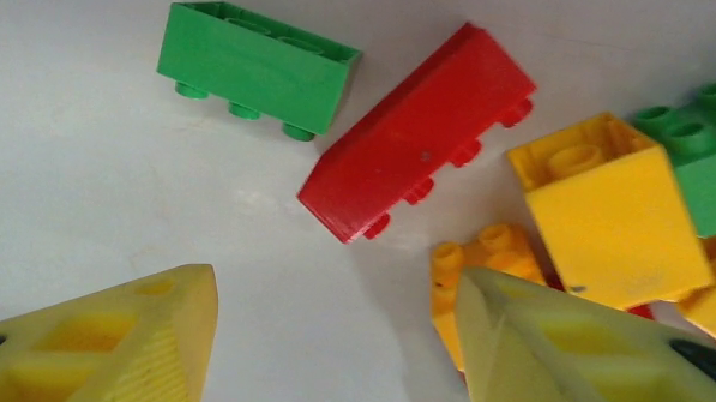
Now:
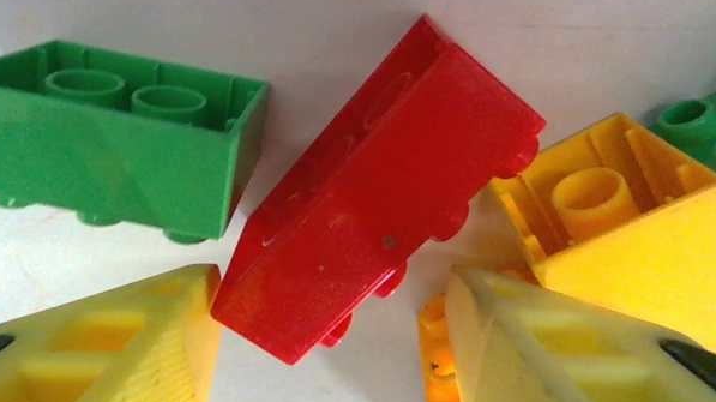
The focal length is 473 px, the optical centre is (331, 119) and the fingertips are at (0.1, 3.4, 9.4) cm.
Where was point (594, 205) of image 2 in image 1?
[575, 164]
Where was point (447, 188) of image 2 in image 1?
[467, 124]
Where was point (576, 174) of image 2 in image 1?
[568, 149]
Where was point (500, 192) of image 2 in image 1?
[513, 159]
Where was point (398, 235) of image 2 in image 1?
[431, 153]
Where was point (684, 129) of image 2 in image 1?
[649, 121]
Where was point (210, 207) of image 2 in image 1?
[322, 111]
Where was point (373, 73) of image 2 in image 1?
[432, 54]
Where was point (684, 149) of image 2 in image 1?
[645, 133]
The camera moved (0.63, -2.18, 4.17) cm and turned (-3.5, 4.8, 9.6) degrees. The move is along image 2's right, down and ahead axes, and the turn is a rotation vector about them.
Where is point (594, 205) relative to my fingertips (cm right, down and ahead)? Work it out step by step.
In image 1: (575, 164)
Lens distortion: small
Corrected for the turn = (575, 164) rotated by (3.5, -4.8, -9.6) degrees = (528, 98)
Parallax in y = 98 − 205 = -107 px
Pixels from centre = 98 − 119 = -21 px
Depth = (focal length × move down − pixels from centre × move ahead) / parallax = (473 × (-2.18) − (-21) × 4.17) / (-107) = (-1031.14 − (-87.57)) / (-107) = -943.57 / (-107) = 8.8 cm
Right of the camera = (x − centre x) × depth / focal length = (594 − 331) × 8.8 / 473 = 4.9 cm
Down from the camera = (y − centre y) × depth / focal length = (205 − 119) × 8.8 / 473 = 1.6 cm
Offset = (right, down, depth) − fingertips = (4.9, 1.6, 8.8) − (0.1, 3.4, 9.4) = (4.8, -1.8, -0.6) cm
Between the fingers? no
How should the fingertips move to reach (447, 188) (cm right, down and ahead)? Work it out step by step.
In image 1: (467, 124)
Lens distortion: small
Corrected for the turn = (467, 124) rotated by (3.5, -4.8, -9.6) degrees = (422, 76)
Parallax in y = 76 − 188 = -112 px
Pixels from centre = 76 − 119 = -43 px
Depth = (focal length × move down − pixels from centre × move ahead) / parallax = (473 × (-2.18) − (-43) × 4.17) / (-112) = (-1031.14 − (-179.31)) / (-112) = -851.83 / (-112) = 7.6 cm
Right of the camera = (x − centre x) × depth / focal length = (447 − 331) × 7.6 / 473 = 1.9 cm
Down from the camera = (y − centre y) × depth / focal length = (188 − 119) × 7.6 / 473 = 1.1 cm
Offset = (right, down, depth) − fingertips = (1.9, 1.1, 7.6) − (0.1, 3.4, 9.4) = (1.8, -2.3, -1.8) cm
Between the fingers? no
